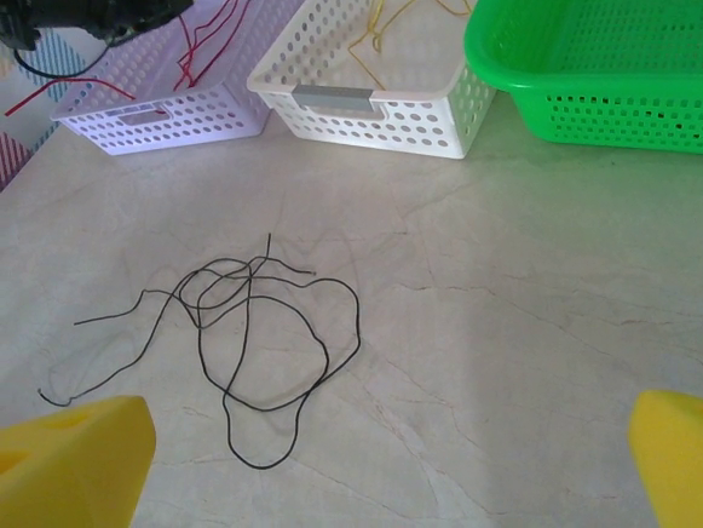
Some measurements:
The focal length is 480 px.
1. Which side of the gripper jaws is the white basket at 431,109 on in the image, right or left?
right
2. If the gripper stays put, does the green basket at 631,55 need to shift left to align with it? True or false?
true
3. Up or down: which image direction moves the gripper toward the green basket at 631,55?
up
